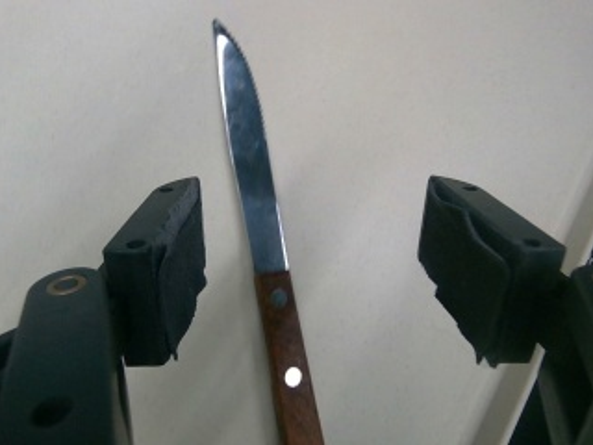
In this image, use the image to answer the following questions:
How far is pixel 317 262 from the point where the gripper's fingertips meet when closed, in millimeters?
50

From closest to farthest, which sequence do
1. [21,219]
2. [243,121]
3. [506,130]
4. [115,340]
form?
[115,340]
[21,219]
[243,121]
[506,130]

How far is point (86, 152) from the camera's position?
14.5cm

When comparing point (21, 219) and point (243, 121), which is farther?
point (243, 121)

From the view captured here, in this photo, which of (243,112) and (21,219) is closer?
(21,219)

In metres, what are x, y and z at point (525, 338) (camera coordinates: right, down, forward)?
(0.046, 0.023, 0.081)

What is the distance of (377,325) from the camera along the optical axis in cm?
16.0

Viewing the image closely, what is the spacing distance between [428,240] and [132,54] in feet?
0.434

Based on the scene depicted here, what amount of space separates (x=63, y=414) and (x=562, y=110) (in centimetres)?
24.8

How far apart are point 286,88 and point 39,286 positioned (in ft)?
0.423

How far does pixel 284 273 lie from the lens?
155mm

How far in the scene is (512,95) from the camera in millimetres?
205

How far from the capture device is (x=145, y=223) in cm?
8.2

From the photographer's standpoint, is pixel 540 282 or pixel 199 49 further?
pixel 199 49

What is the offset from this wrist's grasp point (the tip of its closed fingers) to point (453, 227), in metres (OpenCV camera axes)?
(0.030, -0.001, -0.017)

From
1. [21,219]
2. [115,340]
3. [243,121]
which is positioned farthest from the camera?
[243,121]

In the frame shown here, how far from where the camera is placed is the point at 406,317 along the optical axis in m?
0.164

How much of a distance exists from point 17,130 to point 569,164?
0.246m

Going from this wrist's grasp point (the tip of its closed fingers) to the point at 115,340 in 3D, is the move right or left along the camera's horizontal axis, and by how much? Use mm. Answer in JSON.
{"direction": "left", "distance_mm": 37}

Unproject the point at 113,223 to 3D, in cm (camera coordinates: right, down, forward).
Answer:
(-6.6, 0.0, 14.2)

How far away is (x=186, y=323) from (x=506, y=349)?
6.8 cm

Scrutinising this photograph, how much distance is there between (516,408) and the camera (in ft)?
0.516

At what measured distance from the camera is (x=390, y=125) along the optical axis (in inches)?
7.16

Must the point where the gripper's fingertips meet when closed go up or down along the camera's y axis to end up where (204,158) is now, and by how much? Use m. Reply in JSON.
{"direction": "up", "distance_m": 0.027}

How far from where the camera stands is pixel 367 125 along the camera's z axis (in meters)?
0.179

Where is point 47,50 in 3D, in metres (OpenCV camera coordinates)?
(-0.094, -0.065, 0.148)

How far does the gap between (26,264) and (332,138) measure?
12.4 cm
